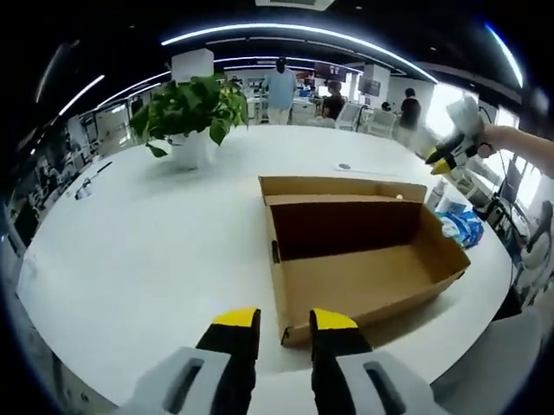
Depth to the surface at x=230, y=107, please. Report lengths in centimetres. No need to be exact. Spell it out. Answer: Forty-three centimetres
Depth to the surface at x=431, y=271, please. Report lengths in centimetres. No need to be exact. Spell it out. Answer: Twenty-five centimetres
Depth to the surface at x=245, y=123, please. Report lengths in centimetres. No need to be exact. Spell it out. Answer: Fifty centimetres
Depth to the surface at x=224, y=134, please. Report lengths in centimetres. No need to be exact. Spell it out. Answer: Forty centimetres
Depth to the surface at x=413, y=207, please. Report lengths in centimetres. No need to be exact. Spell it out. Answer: Twenty-eight centimetres
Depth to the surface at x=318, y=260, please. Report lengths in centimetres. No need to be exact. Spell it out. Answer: Twenty-eight centimetres
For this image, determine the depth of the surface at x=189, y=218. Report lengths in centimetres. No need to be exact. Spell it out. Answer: Thirty-three centimetres
